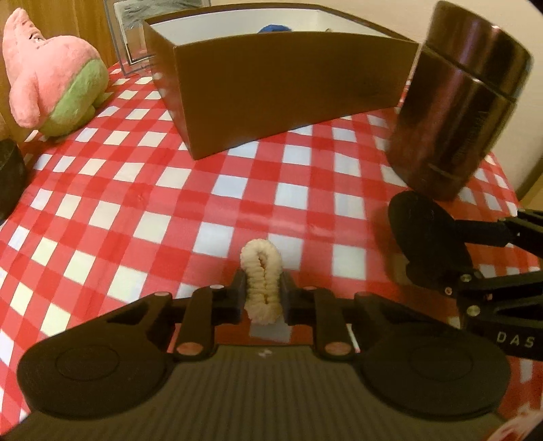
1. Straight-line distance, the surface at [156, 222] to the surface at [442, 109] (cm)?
26.7 centimetres
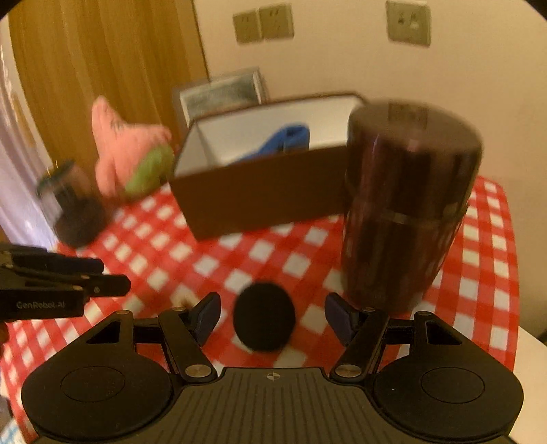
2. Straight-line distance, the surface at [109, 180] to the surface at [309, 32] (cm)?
51.7 centimetres
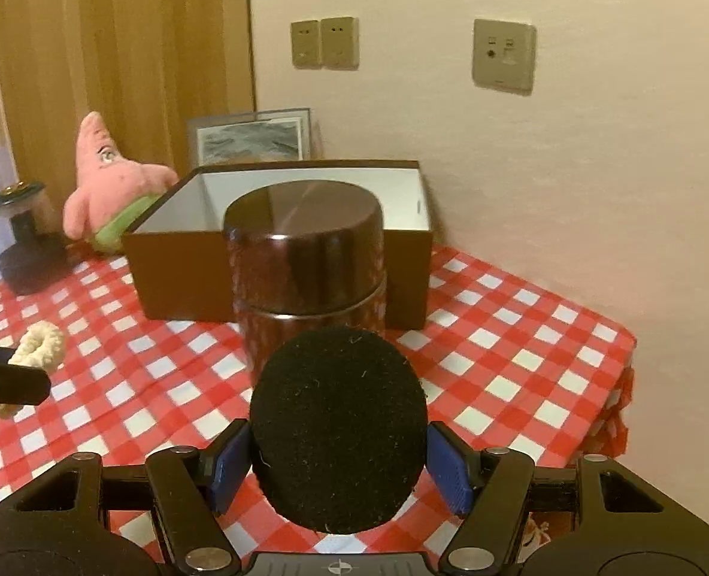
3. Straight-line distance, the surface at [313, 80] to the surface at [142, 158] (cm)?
35.0 centimetres
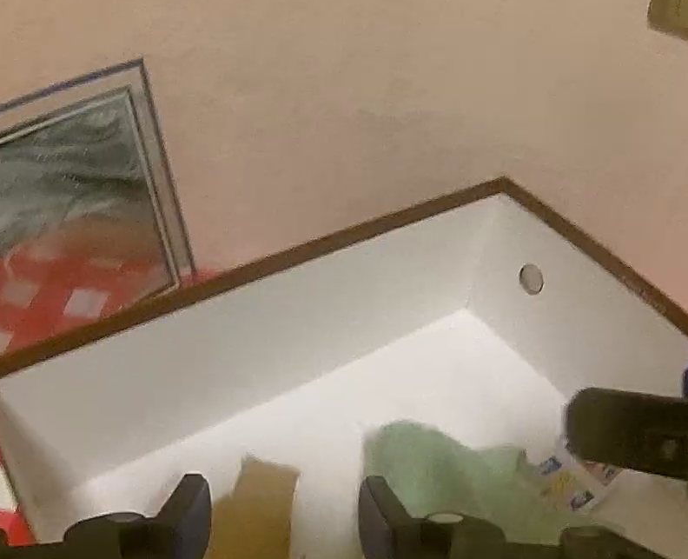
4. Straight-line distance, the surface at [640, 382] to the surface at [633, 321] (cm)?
4.0 centimetres
